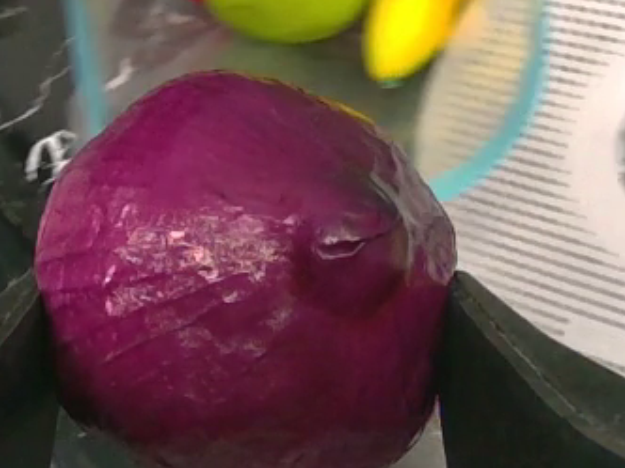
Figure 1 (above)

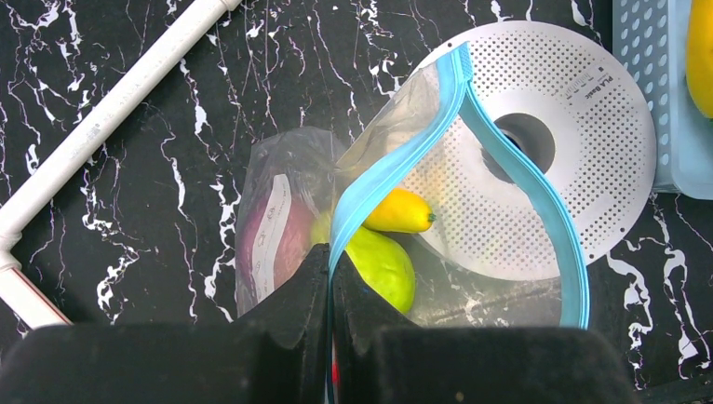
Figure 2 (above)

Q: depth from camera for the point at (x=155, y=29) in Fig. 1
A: 44.8 cm.
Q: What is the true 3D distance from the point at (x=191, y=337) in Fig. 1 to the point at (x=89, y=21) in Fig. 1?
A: 40.1 cm.
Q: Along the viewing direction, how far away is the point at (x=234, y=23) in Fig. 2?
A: 39.0 cm.
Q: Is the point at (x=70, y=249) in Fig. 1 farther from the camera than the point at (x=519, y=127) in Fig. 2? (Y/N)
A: N.
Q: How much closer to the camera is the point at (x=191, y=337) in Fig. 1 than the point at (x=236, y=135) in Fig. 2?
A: 27.5 cm.
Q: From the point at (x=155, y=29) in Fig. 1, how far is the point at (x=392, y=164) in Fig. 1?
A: 35.3 cm.
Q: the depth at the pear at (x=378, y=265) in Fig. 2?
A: 26.0 cm.
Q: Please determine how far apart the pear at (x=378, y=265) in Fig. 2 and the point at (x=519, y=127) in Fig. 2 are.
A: 16.6 cm.
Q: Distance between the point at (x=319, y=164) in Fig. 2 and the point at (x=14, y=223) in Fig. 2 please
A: 29.3 cm.
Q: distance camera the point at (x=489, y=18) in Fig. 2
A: 38.6 cm.
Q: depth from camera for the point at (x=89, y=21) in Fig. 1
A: 46.5 cm.
